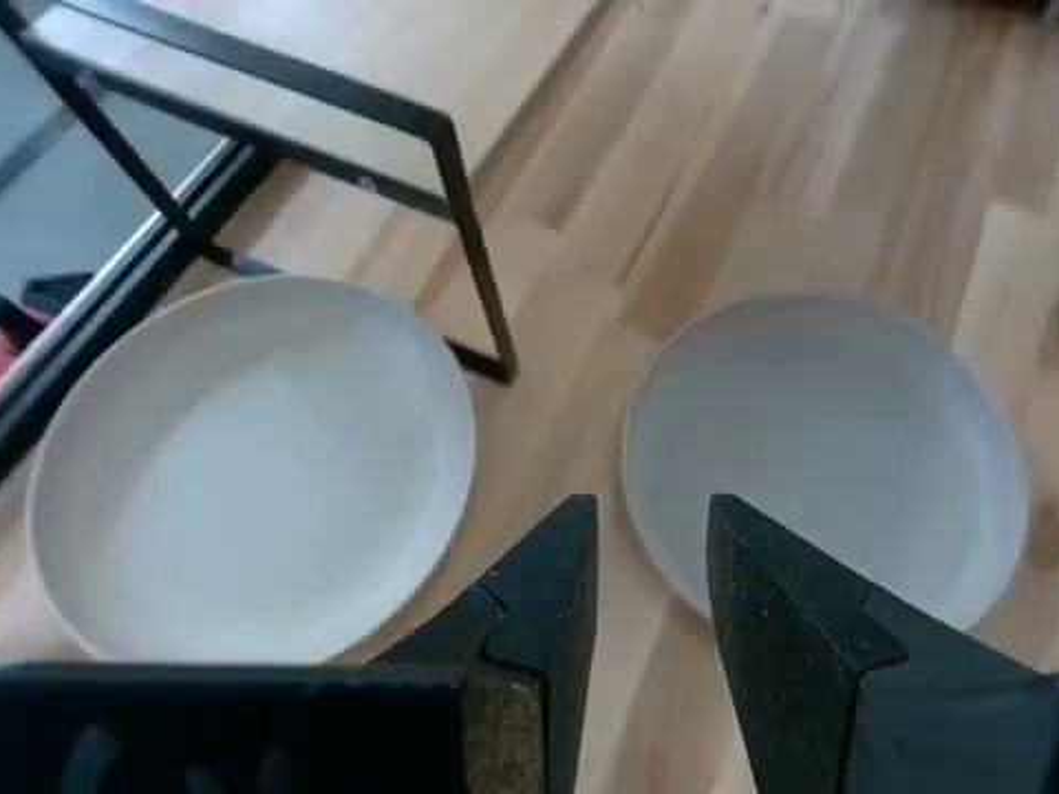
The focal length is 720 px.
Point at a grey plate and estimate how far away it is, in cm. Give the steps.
Location: (824, 451)
Edges: (623, 451), (1024, 468)
Size in the image = sqrt((1024 - 623)**2 + (468 - 451)**2) = 401 px
Physical size ~ 18.9 cm
Depth = focal length * physical size / size in the image = 720 * 18.9 / 401 = 33.9 cm
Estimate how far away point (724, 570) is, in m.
0.094
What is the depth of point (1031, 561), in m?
0.333
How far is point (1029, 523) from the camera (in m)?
0.341
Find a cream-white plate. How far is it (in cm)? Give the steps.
Location: (248, 462)
Edges: (31, 468), (473, 468)
Size in the image = 473 - 31 = 442 px
Physical size ~ 19.8 cm
Depth = focal length * physical size / size in the image = 720 * 19.8 / 442 = 32.3 cm
